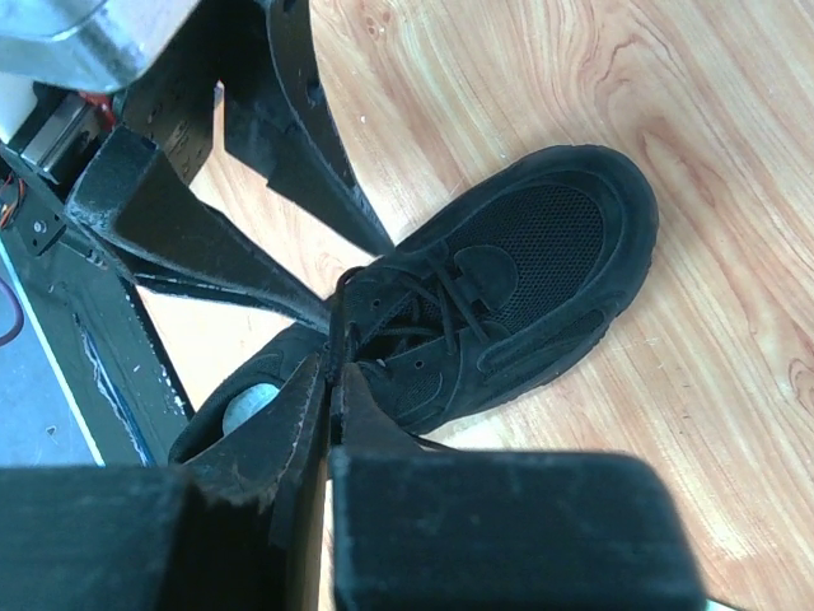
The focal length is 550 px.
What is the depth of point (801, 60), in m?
0.233
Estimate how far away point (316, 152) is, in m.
0.174
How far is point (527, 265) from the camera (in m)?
0.230
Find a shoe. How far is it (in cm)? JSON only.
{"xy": [489, 304], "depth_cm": 23.8}
